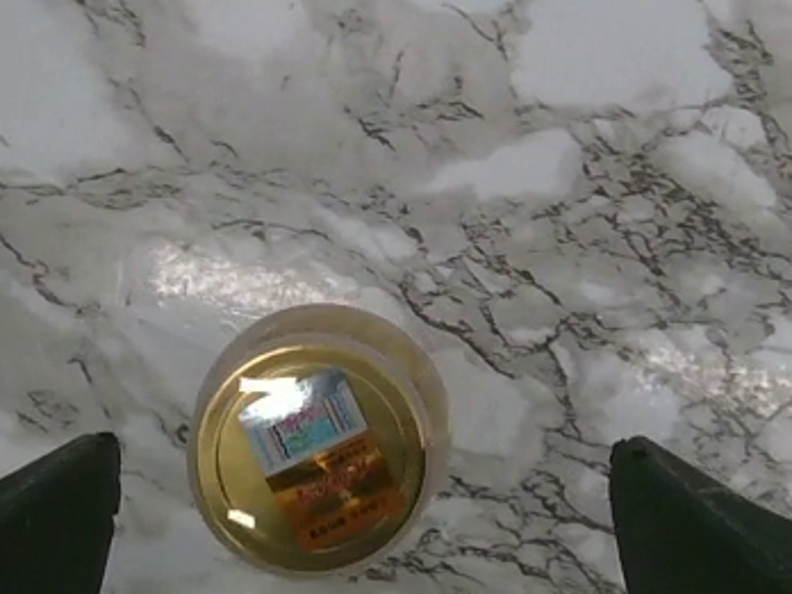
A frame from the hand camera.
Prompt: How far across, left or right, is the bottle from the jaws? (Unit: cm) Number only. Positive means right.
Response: -0.6

